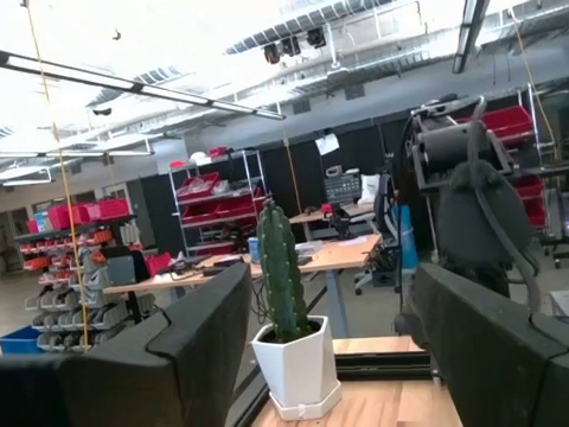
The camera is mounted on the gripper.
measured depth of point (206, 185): 5.19 meters
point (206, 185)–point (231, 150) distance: 0.60 meters
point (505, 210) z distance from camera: 0.27 meters
